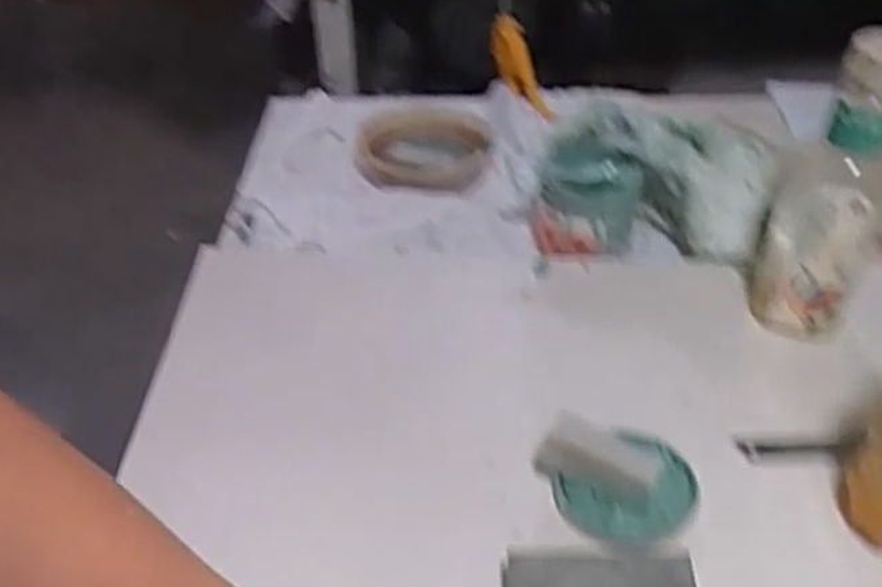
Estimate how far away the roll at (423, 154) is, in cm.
83.2
